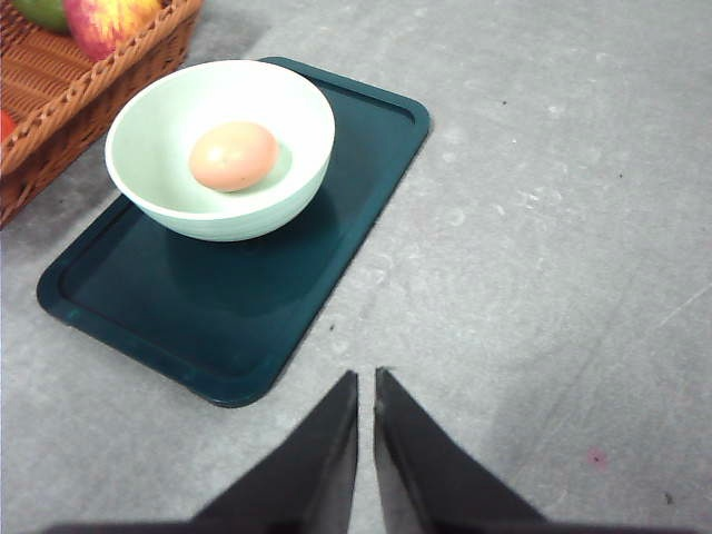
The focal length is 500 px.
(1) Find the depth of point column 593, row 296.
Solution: About 31.4 centimeters.
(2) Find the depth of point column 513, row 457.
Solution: About 26.2 centimeters.
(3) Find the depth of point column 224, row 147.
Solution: About 32.6 centimeters.
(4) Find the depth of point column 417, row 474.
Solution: About 7.8 centimeters.
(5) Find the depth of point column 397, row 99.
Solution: About 39.8 centimeters.
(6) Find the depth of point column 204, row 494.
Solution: About 25.2 centimeters.
